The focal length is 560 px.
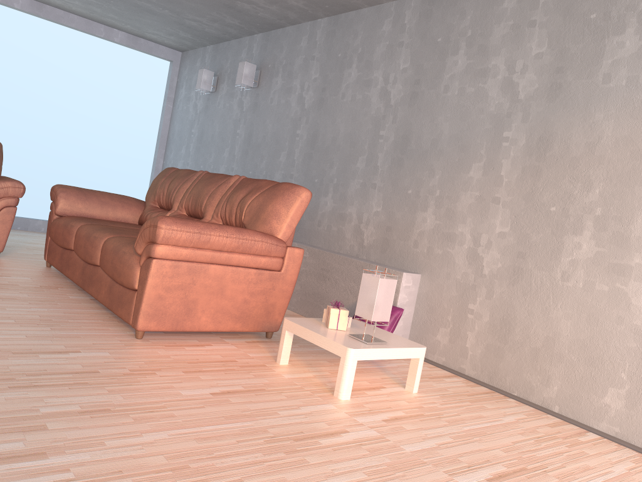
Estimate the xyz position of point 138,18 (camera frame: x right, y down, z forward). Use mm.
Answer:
(-1935, -2353, 5887)

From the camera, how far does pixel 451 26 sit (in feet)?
12.2

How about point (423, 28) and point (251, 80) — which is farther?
point (251, 80)

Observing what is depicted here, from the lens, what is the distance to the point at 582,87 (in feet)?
9.78

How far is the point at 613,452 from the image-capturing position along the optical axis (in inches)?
98.7

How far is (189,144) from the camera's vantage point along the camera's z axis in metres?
6.58

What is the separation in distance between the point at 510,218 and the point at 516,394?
3.26ft

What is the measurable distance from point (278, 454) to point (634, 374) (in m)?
1.81

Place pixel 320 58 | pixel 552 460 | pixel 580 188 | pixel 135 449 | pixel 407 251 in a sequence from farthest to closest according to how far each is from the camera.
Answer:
1. pixel 320 58
2. pixel 407 251
3. pixel 580 188
4. pixel 552 460
5. pixel 135 449

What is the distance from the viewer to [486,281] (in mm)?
3302

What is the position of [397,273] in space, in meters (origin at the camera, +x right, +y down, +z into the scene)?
(0.50, 0.21, 3.61)

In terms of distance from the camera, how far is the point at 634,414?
2.61m

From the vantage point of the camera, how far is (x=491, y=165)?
336 cm

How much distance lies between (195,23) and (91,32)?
4.89ft

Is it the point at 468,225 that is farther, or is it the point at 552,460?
the point at 468,225

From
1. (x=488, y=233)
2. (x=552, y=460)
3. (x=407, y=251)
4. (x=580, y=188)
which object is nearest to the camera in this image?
(x=552, y=460)

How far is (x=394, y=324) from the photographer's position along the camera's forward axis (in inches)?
138

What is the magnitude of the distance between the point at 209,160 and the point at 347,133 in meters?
2.26

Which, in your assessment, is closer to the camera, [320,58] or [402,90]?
[402,90]

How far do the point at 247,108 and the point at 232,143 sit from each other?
0.40 meters

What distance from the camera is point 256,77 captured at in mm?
5542

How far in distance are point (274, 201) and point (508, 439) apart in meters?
1.79

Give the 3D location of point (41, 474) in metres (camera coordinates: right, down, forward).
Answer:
(-0.74, 0.62, 1.48)
